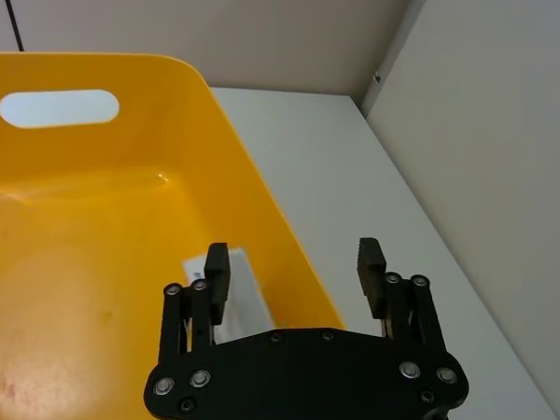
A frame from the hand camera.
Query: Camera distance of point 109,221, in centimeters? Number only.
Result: 30.9
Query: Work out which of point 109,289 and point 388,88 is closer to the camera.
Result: point 109,289
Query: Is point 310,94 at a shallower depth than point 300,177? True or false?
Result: False.
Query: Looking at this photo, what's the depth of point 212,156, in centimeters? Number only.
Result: 28.6
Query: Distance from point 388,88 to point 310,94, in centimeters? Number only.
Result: 11.0
